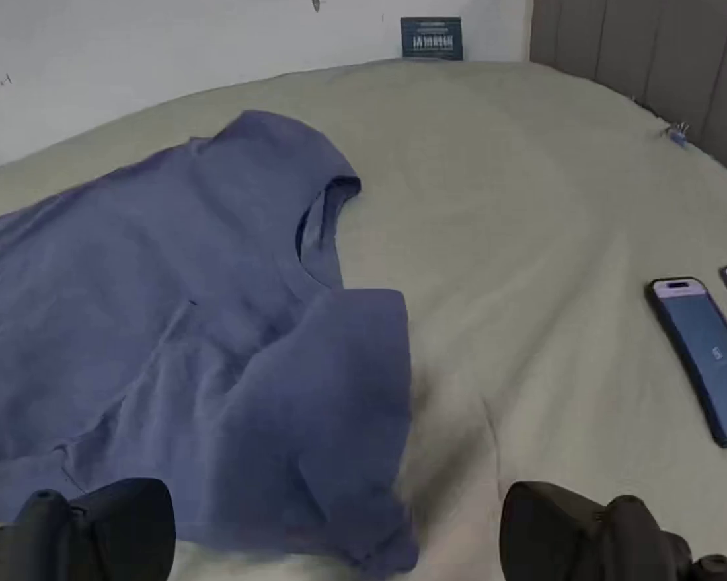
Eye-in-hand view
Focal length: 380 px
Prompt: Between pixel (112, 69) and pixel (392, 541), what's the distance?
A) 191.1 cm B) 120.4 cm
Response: B) 120.4 cm

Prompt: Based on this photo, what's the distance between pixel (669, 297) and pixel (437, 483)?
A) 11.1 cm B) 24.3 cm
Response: B) 24.3 cm

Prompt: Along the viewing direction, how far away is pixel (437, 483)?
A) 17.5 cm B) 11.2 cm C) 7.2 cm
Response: A) 17.5 cm

